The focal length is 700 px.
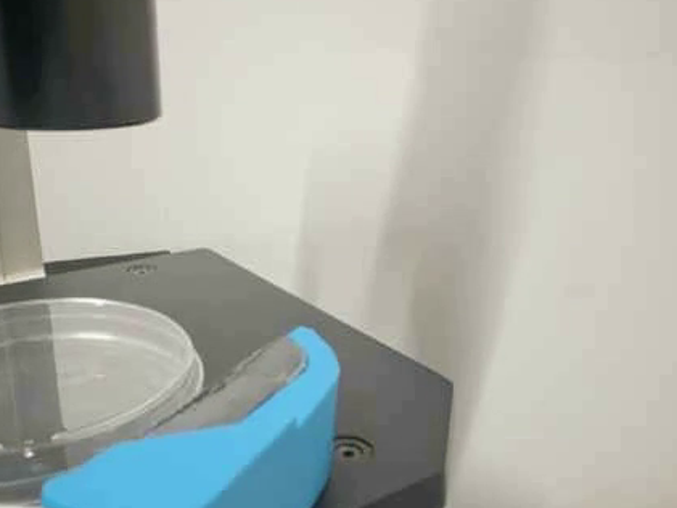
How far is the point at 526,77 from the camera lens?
1.182 feet

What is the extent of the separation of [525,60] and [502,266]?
105 millimetres

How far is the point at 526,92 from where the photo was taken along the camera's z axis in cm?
36.2

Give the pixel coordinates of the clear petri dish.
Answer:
(18, 381)

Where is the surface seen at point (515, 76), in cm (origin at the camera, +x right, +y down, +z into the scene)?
(8.7, -8.8, 36.5)

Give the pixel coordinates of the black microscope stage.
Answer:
(386,397)

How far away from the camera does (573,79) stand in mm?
342

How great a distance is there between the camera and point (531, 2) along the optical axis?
0.35 m

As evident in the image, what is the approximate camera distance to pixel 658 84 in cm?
31.6

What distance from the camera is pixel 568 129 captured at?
1.141 ft

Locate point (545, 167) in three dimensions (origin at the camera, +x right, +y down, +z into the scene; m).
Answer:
(0.101, -0.042, 0.360)

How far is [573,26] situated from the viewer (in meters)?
0.34

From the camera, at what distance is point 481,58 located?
0.38m
